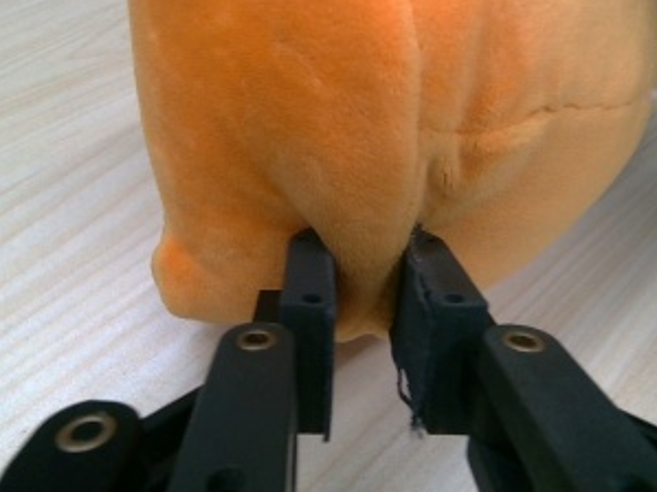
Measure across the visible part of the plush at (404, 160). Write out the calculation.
Physical span ≈ 10.3 cm
Opposite edges: (152, 160), (625, 160)
Apparent span = 625 - 152 = 473 px
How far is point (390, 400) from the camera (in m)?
0.14
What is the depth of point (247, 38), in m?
0.09
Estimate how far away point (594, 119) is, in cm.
11.1
